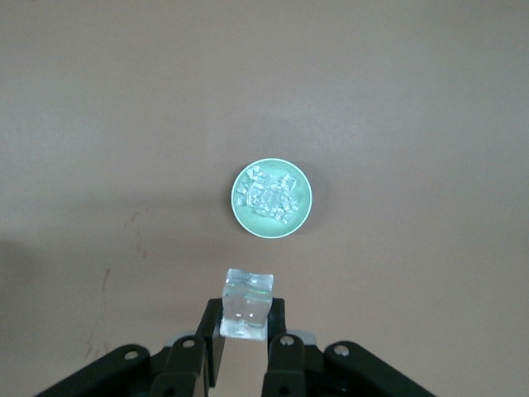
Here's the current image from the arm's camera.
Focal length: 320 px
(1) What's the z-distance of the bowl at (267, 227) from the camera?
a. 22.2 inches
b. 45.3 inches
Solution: a
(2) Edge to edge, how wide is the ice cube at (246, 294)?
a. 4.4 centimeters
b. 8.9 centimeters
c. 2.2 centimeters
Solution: c
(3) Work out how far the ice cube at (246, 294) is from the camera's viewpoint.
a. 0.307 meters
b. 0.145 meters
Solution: b
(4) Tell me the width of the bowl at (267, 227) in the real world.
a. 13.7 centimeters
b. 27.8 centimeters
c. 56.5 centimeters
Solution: a
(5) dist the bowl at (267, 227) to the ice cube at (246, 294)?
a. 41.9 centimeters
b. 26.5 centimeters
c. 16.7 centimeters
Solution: a
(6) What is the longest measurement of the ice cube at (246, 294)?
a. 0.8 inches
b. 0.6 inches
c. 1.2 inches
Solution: c
